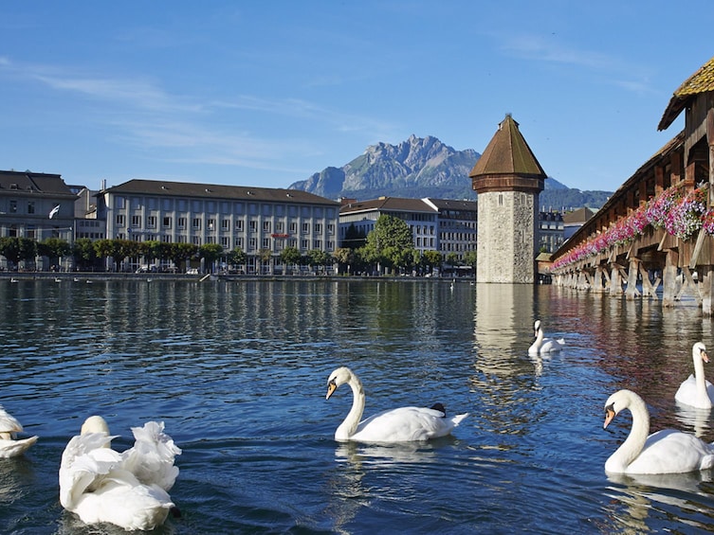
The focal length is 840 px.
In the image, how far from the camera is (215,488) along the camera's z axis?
7.85 meters

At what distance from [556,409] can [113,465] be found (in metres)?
7.01

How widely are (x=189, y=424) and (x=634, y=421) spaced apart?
5.50 meters

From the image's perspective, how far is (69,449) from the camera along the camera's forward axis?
6.45 meters

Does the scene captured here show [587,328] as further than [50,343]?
Yes

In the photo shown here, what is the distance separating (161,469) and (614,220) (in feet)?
152

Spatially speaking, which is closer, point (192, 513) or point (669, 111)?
point (192, 513)

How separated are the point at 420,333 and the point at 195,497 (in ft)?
59.4

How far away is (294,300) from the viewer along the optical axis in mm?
50786

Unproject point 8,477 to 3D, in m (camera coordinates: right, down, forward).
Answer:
(-3.38, 2.04, 8.08)

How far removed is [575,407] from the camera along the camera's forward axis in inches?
464

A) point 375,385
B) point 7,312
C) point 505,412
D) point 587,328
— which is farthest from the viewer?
point 7,312

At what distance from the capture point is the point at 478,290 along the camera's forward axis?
7996 centimetres

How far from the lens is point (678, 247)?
1022 inches

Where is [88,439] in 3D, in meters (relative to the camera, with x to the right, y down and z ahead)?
(-2.09, 1.35, 6.51)

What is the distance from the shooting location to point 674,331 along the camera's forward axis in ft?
78.1

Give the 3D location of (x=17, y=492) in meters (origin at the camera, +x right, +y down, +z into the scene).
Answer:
(-3.10, 2.06, 7.61)

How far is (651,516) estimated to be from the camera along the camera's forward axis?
701cm

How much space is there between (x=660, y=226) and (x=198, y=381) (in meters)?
18.2

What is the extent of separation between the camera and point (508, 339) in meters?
23.1

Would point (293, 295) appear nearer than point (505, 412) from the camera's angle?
No

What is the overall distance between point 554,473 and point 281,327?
20296 mm

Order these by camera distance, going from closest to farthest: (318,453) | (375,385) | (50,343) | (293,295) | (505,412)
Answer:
(318,453) < (505,412) < (375,385) < (50,343) < (293,295)
